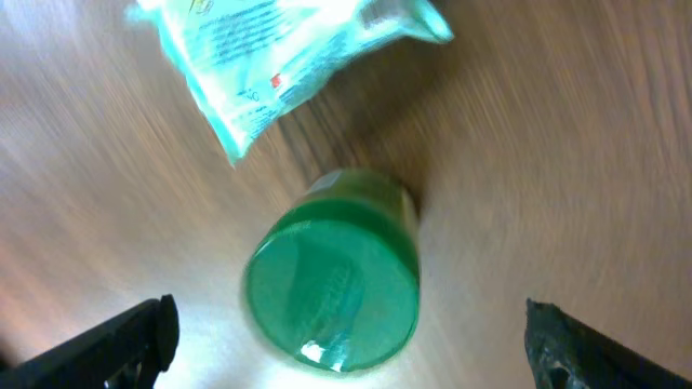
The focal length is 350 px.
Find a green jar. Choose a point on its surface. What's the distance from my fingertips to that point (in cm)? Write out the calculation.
Where the fingertips would meet: pixel (342, 322), depth ~ 9.5 cm
Green jar: pixel (332, 281), depth ~ 12.6 cm
Forward = object depth - fingertip depth = 12.6 - 9.5 = 3.1 cm
Right of the fingertips ~ -0.4 cm
Down from the fingertips ~ -0.3 cm
Straight-line distance = sqrt(forward**2 + right**2 + down**2) = sqrt(3.1**2 + (-0.4)**2 + (-0.3)**2) = 3.1 cm
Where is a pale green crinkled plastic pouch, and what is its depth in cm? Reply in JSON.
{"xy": [257, 50], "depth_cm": 14.8}
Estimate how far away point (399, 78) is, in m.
0.182
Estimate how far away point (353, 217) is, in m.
0.123
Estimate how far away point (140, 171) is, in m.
0.224
